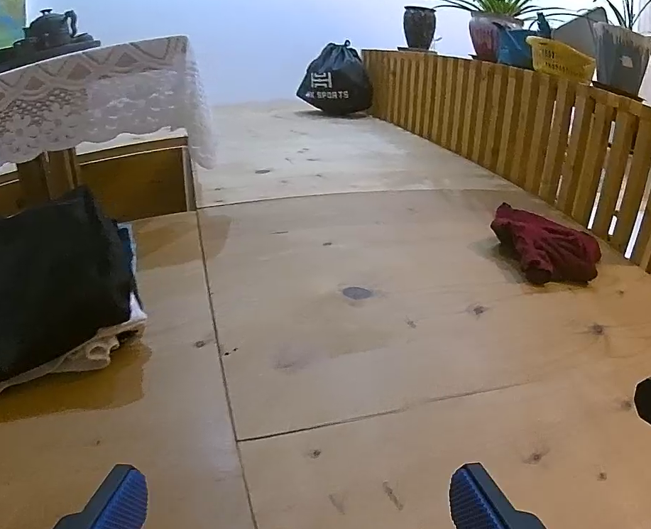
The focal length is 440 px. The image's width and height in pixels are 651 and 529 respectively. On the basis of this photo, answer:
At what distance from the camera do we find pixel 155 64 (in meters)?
0.581

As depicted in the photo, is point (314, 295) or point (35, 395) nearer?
point (35, 395)

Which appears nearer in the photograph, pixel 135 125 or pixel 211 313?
pixel 211 313

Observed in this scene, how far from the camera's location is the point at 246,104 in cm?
189.8

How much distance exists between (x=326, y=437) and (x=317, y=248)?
312mm

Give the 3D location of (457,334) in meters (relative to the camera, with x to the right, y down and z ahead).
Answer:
(0.136, 0.068, 0.430)

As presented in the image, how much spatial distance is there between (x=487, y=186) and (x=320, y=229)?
46.0 centimetres

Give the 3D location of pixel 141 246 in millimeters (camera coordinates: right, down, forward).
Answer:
(-261, -32, 589)

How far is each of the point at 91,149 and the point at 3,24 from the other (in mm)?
770

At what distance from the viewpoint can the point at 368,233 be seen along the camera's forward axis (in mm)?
636

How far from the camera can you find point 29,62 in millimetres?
645

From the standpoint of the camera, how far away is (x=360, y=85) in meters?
1.563

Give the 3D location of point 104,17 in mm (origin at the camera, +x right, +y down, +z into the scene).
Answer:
(-926, -1147, 1534)

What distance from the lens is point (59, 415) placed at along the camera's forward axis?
1.010ft

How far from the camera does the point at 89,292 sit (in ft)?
1.172

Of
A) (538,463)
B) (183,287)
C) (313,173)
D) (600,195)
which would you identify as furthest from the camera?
(313,173)

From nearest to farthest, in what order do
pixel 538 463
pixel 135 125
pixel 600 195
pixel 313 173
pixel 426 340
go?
pixel 538 463 → pixel 426 340 → pixel 135 125 → pixel 600 195 → pixel 313 173

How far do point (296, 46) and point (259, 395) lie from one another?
190.0 centimetres

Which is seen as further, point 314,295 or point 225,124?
point 225,124

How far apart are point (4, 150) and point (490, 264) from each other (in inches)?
29.53

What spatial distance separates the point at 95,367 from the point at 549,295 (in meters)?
0.528

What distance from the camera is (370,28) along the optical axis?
191.2 cm

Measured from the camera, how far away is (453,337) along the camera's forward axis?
42.4cm
